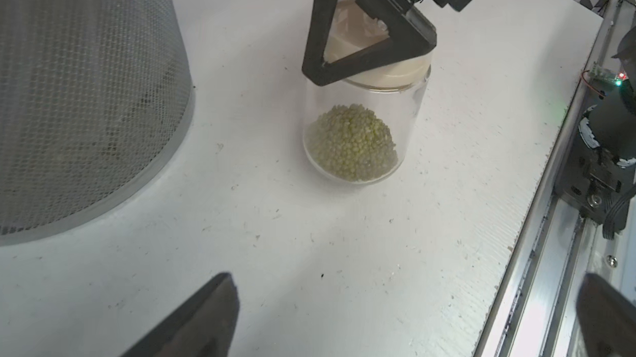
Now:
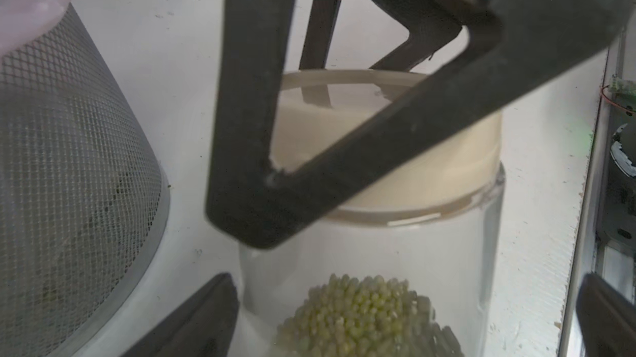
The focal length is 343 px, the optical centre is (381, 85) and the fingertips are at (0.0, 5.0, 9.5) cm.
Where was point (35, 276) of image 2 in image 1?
[104, 131]
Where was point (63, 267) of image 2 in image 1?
[124, 130]
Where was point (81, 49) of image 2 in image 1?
out of view
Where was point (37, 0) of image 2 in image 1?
out of view
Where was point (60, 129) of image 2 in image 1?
[136, 12]
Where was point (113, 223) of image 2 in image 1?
[160, 104]
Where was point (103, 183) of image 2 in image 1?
[157, 68]
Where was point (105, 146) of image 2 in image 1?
[161, 37]
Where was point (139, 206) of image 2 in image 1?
[177, 96]
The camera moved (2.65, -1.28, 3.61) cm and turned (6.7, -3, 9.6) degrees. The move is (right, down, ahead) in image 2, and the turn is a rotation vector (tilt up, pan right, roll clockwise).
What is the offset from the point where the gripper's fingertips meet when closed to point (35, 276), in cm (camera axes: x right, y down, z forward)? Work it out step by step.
Same point in image 1: (104, 131)
Lens distortion: small
Without the rotation = (104, 131) rotated by (-6.7, 3, -9.6) degrees = (139, 214)
Disparity in x = 139 - 35 = 104 px
Pixels from centre = 139 - 381 = -242 px
Depth = (focal length * move right - pixels from centre * move ahead) / disparity = (343 * 2.65 - (-242) * 3.61) / 104 = (908.95 - (-873.62)) / 104 = 1782.57 / 104 = 17.1 cm
Right of the camera ~ -17.5 cm
Down from the camera ~ 8.9 cm
From the fingertips = (right, down, depth) - fingertips = (-17.5, 8.9, 17.1) - (0.0, 5.0, 9.5) = (-17.5, 3.9, 7.6) cm
Between the fingers? no
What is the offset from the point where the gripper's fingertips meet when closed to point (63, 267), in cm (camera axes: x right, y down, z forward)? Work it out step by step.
Same point in image 1: (124, 130)
Lens distortion: small
Without the rotation = (124, 130) rotated by (-6.7, 3, -9.6) degrees = (158, 210)
Disparity in x = 158 - 63 = 95 px
Pixels from centre = 158 - 381 = -223 px
Depth = (focal length * move right - pixels from centre * move ahead) / disparity = (343 * 2.65 - (-223) * 3.61) / 95 = (908.95 - (-805.03)) / 95 = 1713.98 / 95 = 18.0 cm
Right of the camera ~ -16.9 cm
Down from the camera ~ 8.9 cm
From the fingertips = (right, down, depth) - fingertips = (-16.9, 8.9, 18.0) - (0.0, 5.0, 9.5) = (-16.9, 3.9, 8.5) cm
Between the fingers? no
